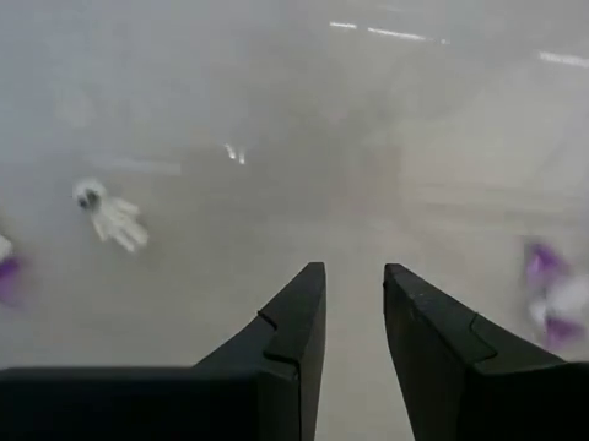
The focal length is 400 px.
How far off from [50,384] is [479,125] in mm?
187

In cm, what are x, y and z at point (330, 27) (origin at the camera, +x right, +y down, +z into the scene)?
(1.5, -8.1, 16.7)

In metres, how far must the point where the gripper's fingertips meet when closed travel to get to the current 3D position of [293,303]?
0.034

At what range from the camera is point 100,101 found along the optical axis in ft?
0.565

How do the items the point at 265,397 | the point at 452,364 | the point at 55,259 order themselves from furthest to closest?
1. the point at 55,259
2. the point at 452,364
3. the point at 265,397

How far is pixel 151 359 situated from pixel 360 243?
0.385 ft

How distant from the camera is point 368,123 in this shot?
17.7 centimetres

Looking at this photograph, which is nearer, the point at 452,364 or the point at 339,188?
the point at 452,364

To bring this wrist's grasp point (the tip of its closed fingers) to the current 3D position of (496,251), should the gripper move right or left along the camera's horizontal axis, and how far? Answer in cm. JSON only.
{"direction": "right", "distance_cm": 8.3}

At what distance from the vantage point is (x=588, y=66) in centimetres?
17.3

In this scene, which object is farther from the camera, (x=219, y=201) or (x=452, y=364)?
(x=219, y=201)

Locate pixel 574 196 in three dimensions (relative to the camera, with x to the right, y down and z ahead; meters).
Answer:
(0.140, -0.012, 0.188)

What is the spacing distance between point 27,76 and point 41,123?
1.9cm

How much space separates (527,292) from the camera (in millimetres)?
199

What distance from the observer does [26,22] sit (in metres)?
0.165

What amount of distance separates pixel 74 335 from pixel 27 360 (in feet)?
0.087

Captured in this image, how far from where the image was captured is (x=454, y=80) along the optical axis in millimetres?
173

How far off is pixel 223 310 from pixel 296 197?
0.066m

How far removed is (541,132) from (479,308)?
92 mm

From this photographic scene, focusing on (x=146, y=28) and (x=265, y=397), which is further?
(x=146, y=28)

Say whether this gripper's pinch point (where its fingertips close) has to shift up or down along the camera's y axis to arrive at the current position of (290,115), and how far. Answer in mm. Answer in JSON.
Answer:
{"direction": "up", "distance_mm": 64}

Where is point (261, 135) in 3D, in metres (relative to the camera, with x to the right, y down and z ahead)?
(-0.014, -0.037, 0.177)

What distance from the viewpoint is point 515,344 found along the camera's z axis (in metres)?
0.063

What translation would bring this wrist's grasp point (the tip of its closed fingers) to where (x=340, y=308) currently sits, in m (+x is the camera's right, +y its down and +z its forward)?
(0.004, 0.025, 0.090)

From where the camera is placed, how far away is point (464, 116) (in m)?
0.177

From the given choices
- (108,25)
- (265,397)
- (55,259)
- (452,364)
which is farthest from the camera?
(55,259)

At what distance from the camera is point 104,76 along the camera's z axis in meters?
0.170
